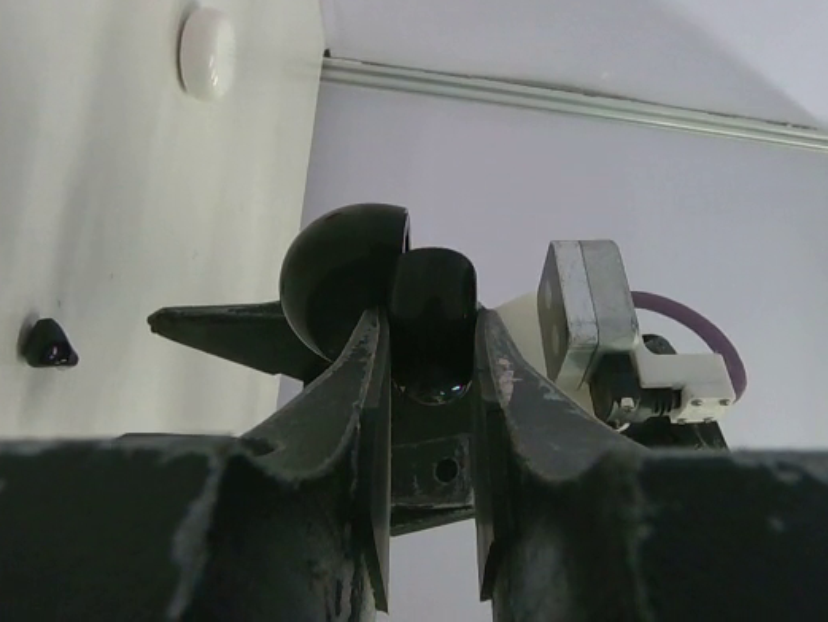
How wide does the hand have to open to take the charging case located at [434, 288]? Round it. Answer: Around 2 centimeters across.
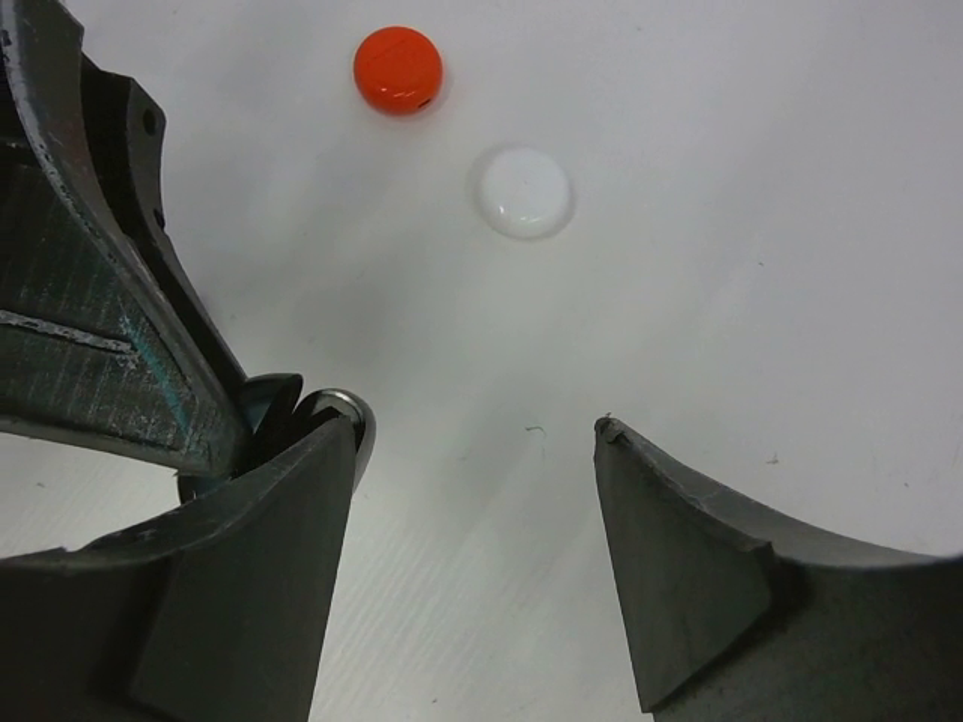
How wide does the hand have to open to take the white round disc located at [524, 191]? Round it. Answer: Around 5 centimeters across.
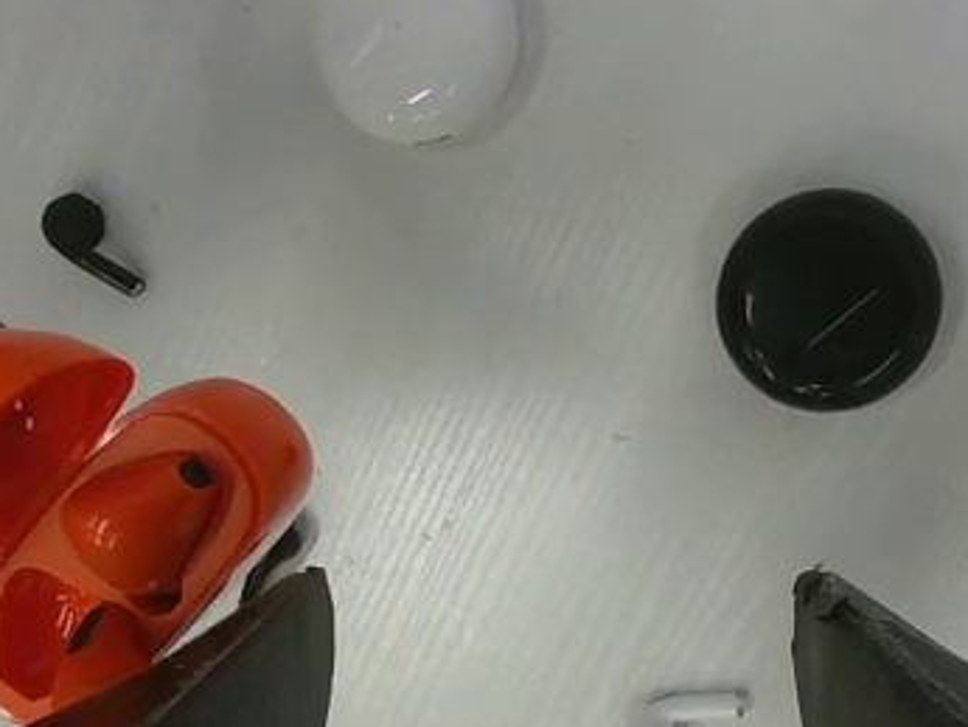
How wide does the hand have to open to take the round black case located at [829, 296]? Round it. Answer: Around 5 centimeters across.
